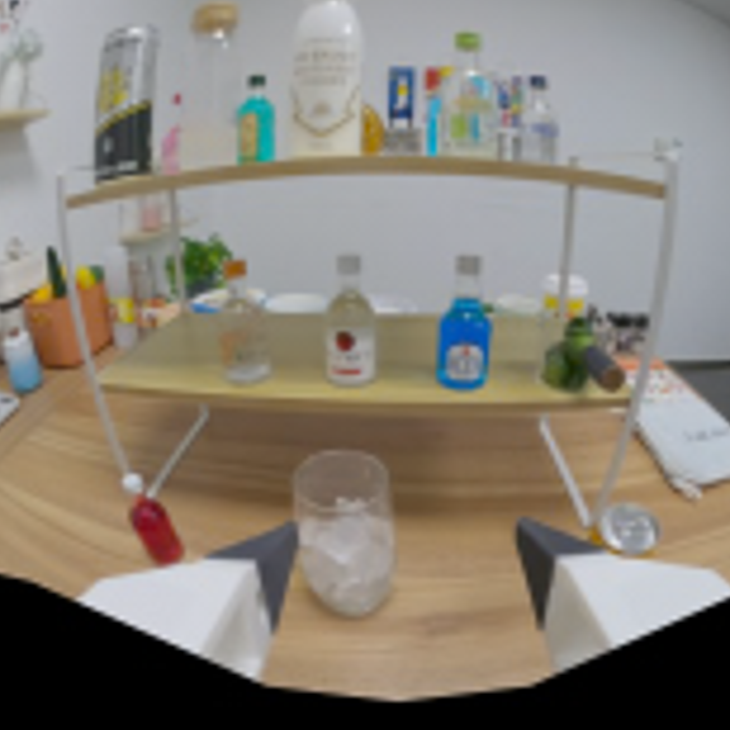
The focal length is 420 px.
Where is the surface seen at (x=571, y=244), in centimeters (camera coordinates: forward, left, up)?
(41.8, -23.5, 13.6)

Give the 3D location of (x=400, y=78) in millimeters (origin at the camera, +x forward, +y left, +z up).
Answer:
(1643, -146, 1374)

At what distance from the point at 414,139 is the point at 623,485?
184.5 centimetres

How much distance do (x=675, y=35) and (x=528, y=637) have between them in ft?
9.48

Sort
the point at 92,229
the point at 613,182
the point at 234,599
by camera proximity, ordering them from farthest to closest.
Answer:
the point at 92,229 > the point at 613,182 > the point at 234,599

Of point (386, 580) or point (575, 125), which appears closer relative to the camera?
point (386, 580)

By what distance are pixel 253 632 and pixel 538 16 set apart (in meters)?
2.44

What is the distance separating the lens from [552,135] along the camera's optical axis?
1.001 feet

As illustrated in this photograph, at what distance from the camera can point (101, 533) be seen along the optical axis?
0.35 metres

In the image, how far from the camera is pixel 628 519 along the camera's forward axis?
0.810 ft

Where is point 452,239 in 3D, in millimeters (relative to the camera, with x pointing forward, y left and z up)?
(1982, -436, 629)

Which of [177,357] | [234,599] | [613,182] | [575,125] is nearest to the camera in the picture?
[234,599]

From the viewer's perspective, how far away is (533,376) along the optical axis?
0.33 metres

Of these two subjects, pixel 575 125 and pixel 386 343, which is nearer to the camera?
pixel 386 343

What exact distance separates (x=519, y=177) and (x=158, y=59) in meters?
1.81

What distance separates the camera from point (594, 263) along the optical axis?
194.8 cm

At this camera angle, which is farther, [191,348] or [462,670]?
[191,348]

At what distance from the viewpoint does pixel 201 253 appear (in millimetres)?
1411

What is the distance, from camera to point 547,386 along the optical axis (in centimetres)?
31.0

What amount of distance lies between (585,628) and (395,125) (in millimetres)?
2073

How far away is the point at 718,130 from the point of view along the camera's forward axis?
1462mm

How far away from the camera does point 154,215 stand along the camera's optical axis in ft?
4.48

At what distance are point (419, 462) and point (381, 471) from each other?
0.741ft
